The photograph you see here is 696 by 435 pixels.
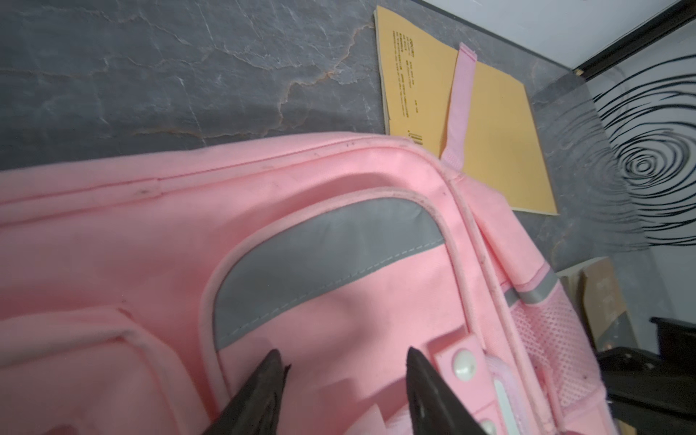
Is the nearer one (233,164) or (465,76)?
(233,164)

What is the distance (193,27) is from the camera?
154 millimetres

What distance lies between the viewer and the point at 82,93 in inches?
4.75

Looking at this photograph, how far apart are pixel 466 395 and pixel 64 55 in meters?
0.250

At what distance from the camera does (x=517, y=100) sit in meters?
0.324

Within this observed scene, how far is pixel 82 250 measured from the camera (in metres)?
0.089

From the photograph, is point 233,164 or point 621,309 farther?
point 621,309

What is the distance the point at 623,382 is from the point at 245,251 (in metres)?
0.273

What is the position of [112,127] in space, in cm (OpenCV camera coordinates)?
(-11.8, -4.4, 12.3)

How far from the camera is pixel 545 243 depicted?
0.281 metres

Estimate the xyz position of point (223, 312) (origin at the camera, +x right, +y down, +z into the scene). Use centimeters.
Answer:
(-4.8, 3.4, 9.6)

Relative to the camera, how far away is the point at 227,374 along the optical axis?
3.60 inches

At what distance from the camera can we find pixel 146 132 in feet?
0.423

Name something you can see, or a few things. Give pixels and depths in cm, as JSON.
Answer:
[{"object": "pink strap", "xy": [459, 102], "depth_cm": 25.9}]

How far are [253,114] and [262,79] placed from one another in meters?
0.028

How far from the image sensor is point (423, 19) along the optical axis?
27.8cm

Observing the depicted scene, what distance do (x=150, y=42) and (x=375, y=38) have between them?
0.179 m

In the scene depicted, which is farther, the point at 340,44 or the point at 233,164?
the point at 340,44
